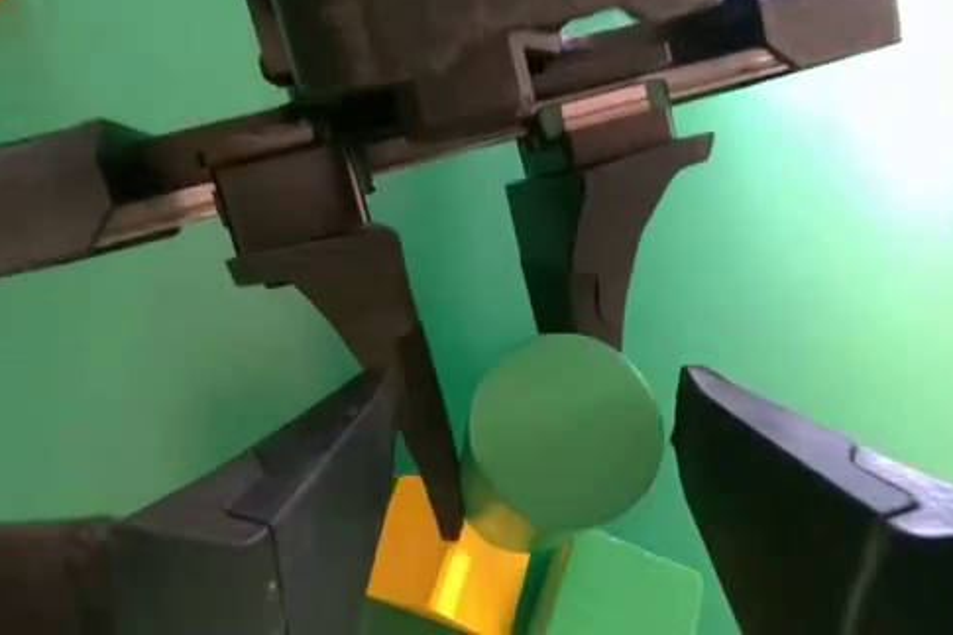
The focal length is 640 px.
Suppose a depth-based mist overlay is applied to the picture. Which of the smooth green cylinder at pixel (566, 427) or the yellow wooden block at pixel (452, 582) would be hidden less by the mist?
the smooth green cylinder
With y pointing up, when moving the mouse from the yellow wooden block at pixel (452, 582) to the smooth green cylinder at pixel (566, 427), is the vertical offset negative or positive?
positive
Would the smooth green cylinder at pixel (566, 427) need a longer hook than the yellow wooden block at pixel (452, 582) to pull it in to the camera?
no
